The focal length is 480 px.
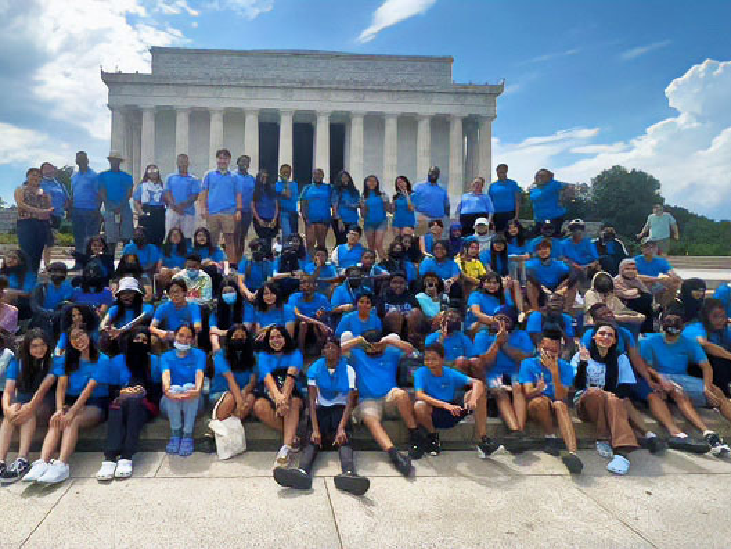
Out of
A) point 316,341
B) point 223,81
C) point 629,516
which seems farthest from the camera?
point 223,81

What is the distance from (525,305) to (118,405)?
6.90m

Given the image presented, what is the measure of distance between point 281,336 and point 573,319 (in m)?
5.10

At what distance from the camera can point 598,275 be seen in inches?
326

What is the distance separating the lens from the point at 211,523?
4.08m

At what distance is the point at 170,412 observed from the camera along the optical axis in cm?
550

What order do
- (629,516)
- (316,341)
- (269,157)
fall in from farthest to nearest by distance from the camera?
(269,157) > (316,341) > (629,516)

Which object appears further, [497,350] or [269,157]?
[269,157]

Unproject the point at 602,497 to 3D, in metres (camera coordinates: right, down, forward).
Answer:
(2.31, 2.22, 5.25)

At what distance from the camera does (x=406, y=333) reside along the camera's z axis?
7.31 metres

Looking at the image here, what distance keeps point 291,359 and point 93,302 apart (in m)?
3.82

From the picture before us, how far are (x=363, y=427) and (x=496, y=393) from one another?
175cm

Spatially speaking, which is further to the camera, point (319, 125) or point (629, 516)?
point (319, 125)

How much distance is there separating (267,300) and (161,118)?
121 feet

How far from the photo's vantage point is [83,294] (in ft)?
24.1

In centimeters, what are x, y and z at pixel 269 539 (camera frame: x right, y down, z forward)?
(-82, 222, 392)

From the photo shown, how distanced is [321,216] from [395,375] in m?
5.46

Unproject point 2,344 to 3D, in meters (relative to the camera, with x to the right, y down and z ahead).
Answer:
(-4.66, 0.90, 5.46)

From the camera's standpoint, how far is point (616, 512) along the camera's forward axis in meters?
4.95

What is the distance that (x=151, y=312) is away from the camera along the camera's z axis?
700 centimetres

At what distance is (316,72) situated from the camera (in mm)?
41427

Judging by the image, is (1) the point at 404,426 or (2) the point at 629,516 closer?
(2) the point at 629,516

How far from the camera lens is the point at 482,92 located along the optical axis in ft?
138
